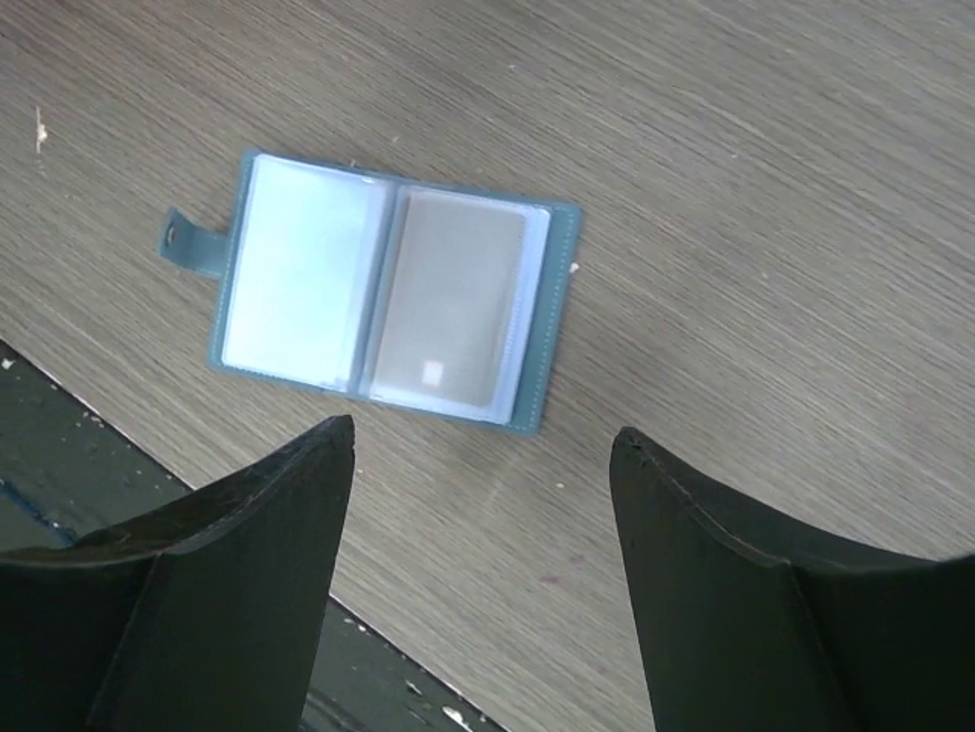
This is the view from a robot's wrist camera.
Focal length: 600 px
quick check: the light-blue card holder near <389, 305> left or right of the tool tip Confirmed: left.
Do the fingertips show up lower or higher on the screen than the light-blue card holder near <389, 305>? In the camera image, the fingertips appear lower than the light-blue card holder near <389, 305>.
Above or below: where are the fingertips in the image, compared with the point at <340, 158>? In the image, the fingertips are below the point at <340, 158>.
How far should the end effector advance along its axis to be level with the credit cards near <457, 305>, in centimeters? About 10.6 centimeters along the axis.
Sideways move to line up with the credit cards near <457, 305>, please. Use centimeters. Just about 1.2 centimeters to the left.
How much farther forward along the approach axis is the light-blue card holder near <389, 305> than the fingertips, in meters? Close to 0.108 meters.
